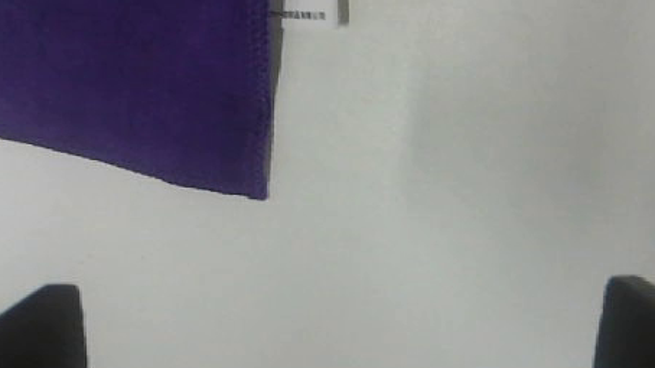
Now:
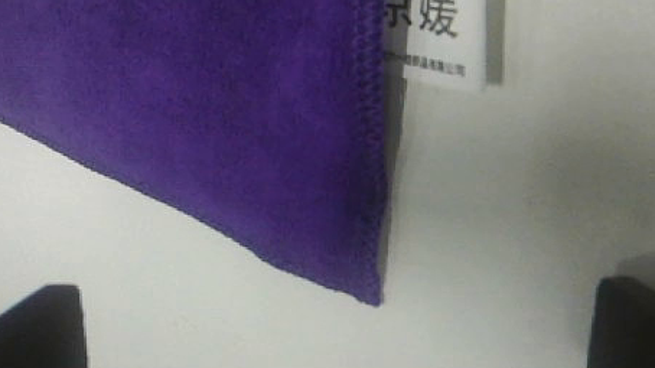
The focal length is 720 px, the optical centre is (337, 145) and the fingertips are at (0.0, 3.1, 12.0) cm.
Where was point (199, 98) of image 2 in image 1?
[115, 60]
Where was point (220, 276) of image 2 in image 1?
[131, 210]
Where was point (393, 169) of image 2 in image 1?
[275, 96]
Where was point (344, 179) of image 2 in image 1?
[238, 106]
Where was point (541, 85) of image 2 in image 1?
[373, 24]
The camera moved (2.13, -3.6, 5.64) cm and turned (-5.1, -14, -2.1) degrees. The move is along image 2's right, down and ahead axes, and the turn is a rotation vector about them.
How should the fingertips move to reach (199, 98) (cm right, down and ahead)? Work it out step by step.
Match in image 1: (115, 60)
Lens distortion: small
Without the rotation = (115, 60) rotated by (5.1, 14, 2.1) degrees = (300, -6)
Disparity in y = -6 - 98 = -104 px
Pixels from centre = -6 - 145 = -151 px
Depth = (focal length * move down - pixels from centre * move ahead) / disparity = (720 * (-3.6) - (-151) * 5.64) / (-104) = (-2592 - (-851.64)) / (-104) = -1740.36 / (-104) = 16.7 cm
Right of the camera = (x - centre x) * depth / focal length = (199 - 337) * 16.7 / 720 = -3.2 cm
Down from the camera = (y - centre y) * depth / focal length = (98 - 145) * 16.7 / 720 = -1.1 cm
Offset = (right, down, depth) - fingertips = (-3.2, -1.1, 16.7) - (0.0, 3.1, 12.0) = (-3.2, -4.2, 4.7) cm
If I closed now, would that point be between the fingertips? no
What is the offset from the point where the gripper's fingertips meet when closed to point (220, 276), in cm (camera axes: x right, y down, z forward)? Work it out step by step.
Match in image 1: (131, 210)
Lens distortion: small
Without the rotation = (131, 210) rotated by (5.1, 14, 2.1) degrees = (312, 140)
Disparity in y = 140 - 276 = -136 px
Pixels from centre = 140 - 145 = -5 px
Depth = (focal length * move down - pixels from centre * move ahead) / disparity = (720 * (-3.6) - (-5) * 5.64) / (-136) = (-2592 - (-28.2)) / (-136) = -2563.8 / (-136) = 18.9 cm
Right of the camera = (x - centre x) * depth / focal length = (220 - 337) * 18.9 / 720 = -3.1 cm
Down from the camera = (y - centre y) * depth / focal length = (276 - 145) * 18.9 / 720 = 3.4 cm
Offset = (right, down, depth) - fingertips = (-3.1, 3.4, 18.9) - (0.0, 3.1, 12.0) = (-3.1, 0.3, 6.9) cm
If I closed now, would that point be between the fingertips? no
